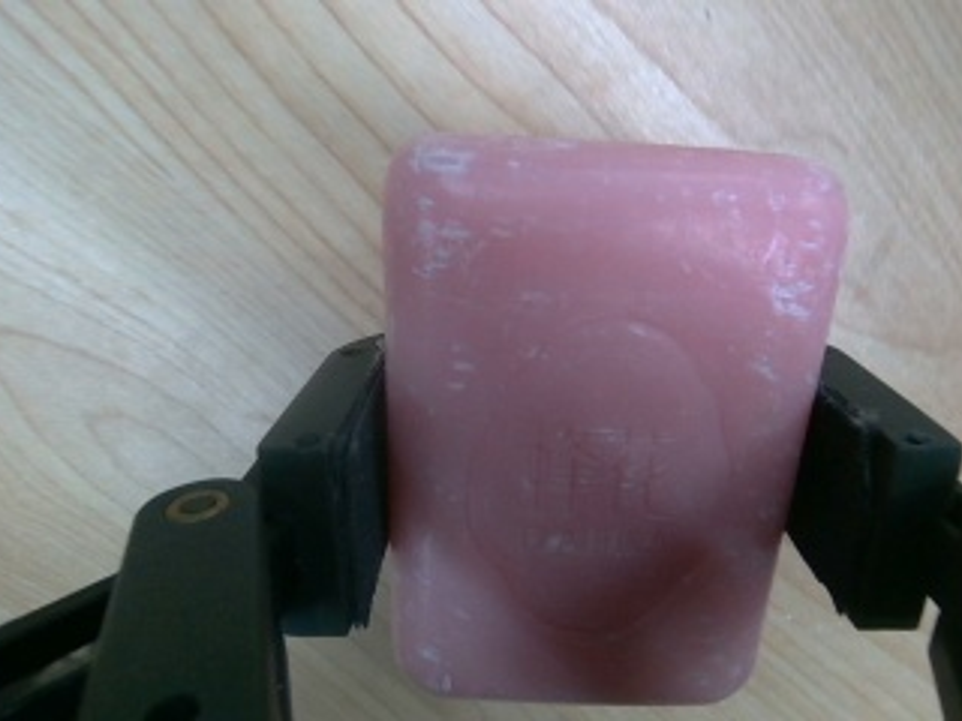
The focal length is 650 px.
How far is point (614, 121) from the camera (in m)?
0.107
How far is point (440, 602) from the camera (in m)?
0.080
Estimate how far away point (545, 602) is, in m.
0.081
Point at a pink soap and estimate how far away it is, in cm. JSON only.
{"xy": [611, 271], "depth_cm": 6.7}
